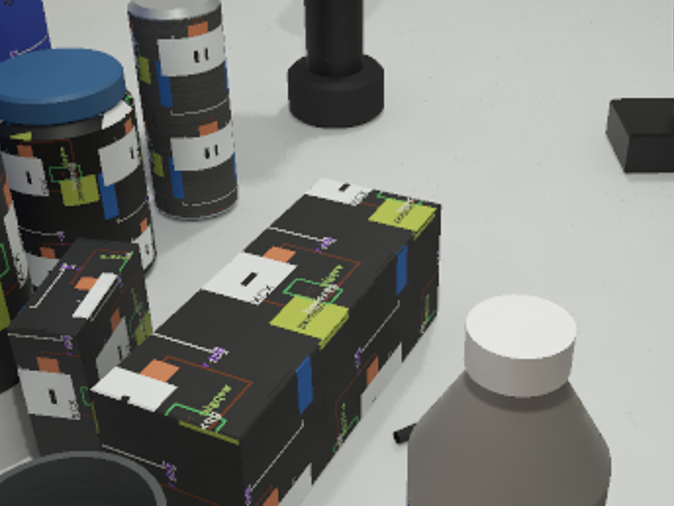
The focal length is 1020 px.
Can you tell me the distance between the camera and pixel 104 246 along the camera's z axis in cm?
46.3

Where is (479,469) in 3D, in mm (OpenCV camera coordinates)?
(39, 60, 281)

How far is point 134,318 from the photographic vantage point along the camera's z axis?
0.466m

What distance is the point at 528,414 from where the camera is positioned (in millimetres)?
277

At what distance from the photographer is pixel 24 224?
548mm

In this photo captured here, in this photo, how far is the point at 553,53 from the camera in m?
0.868

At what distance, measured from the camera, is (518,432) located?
0.910 feet

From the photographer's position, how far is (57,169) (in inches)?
20.64

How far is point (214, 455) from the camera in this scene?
381 millimetres

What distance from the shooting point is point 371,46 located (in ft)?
2.930
